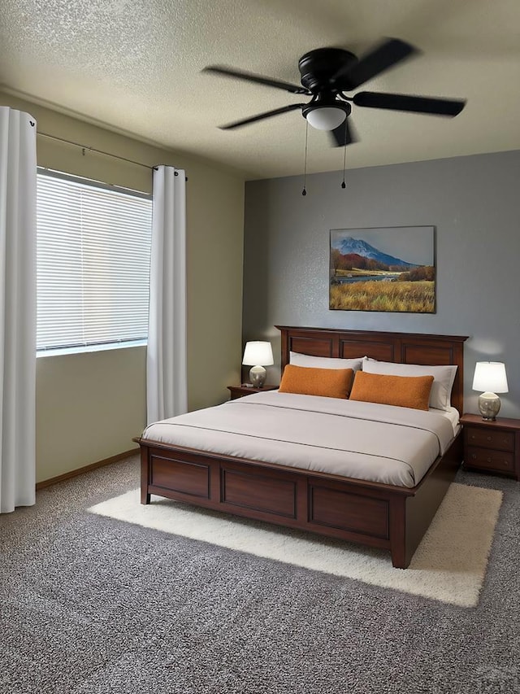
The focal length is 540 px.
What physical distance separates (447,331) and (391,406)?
1083 millimetres

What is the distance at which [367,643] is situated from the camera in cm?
221

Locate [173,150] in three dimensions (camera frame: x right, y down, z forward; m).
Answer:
(-0.78, -1.77, 4.92)

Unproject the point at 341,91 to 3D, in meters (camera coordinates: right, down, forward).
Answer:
(0.47, -1.46, 3.11)

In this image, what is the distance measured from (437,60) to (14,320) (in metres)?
2.92

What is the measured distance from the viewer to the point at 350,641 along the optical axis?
223 cm

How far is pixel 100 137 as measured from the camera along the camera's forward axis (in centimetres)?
425

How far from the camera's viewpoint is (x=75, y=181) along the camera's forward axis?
4086 millimetres

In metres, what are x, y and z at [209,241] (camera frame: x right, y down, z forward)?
(-0.52, -1.08, 5.55)

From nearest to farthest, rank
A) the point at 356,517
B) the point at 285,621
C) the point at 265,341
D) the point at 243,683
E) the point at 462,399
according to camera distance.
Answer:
the point at 243,683 < the point at 285,621 < the point at 356,517 < the point at 462,399 < the point at 265,341

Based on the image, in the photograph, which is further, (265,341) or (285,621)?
(265,341)

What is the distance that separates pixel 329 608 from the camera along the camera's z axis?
97.2 inches

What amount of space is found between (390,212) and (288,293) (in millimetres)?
1340

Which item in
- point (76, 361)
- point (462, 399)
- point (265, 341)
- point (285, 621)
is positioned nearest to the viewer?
point (285, 621)

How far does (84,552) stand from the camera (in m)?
2.95

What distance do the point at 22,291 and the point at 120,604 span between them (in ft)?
6.88

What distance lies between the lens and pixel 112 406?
179 inches

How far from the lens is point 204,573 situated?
277cm

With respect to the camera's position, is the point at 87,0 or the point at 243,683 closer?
the point at 243,683

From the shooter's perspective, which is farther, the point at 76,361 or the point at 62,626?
the point at 76,361

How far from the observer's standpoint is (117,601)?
2.48 meters

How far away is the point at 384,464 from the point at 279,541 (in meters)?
0.76

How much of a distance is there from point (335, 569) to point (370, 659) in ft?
2.37
